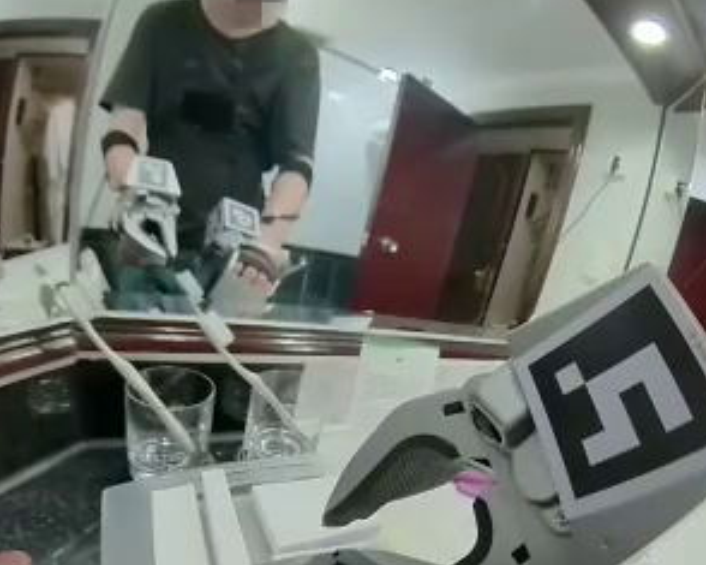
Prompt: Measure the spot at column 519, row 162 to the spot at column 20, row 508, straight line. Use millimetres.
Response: Approximately 2334 mm.

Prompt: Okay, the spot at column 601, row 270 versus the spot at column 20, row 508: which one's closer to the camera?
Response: The spot at column 20, row 508.

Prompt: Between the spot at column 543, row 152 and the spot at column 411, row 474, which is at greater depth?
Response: The spot at column 543, row 152.

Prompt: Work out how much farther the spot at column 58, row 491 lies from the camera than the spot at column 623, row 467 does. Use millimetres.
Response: Approximately 129 mm.

